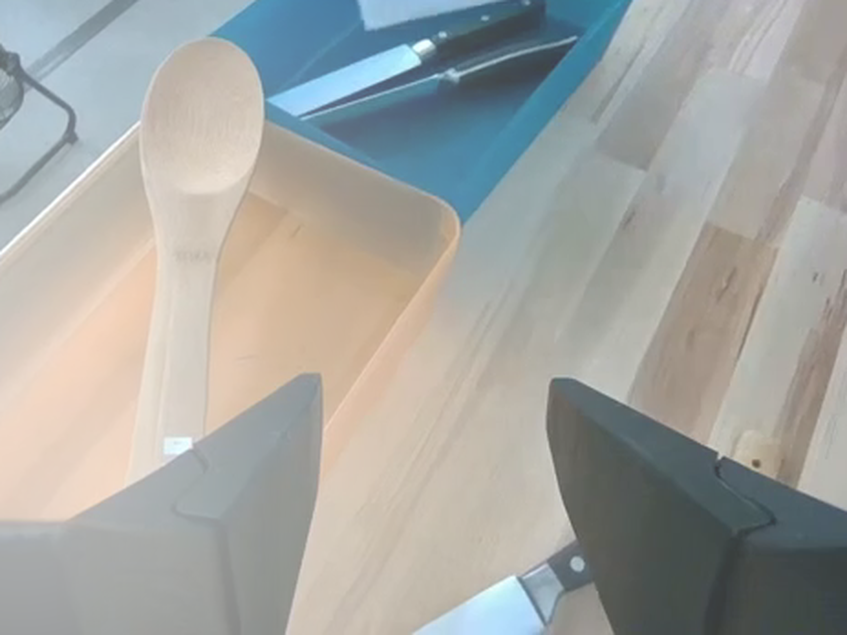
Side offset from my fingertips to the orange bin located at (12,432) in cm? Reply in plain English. The TCP must translate sideways to align with the orange bin located at (12,432), by 20.9 centimetres left.
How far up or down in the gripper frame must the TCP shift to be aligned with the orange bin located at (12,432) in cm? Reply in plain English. Looking through the wrist camera, the vertical separation between the gripper's forward line and the orange bin located at (12,432) is 11.2 centimetres down.
